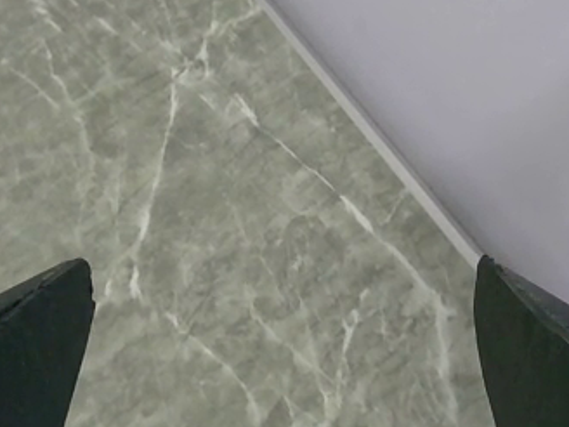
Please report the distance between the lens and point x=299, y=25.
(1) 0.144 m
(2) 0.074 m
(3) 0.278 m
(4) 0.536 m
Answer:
(4) 0.536 m
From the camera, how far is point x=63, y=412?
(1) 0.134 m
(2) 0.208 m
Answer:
(1) 0.134 m
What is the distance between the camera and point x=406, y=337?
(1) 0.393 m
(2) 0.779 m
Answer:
(1) 0.393 m
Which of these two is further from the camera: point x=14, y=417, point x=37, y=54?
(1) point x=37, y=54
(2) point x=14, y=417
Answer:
(1) point x=37, y=54
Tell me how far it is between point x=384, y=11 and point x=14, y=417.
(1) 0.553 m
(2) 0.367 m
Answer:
(2) 0.367 m
